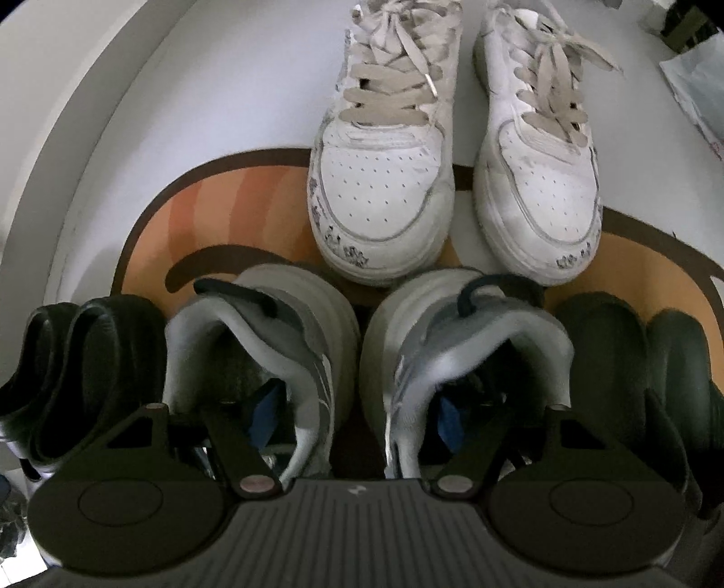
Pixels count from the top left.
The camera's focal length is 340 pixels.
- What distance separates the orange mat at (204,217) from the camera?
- 25.8 cm
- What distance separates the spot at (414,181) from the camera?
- 18.4 cm
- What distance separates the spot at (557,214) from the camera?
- 18.1 cm
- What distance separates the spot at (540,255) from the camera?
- 18.9 cm
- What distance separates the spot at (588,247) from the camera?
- 18.4 cm
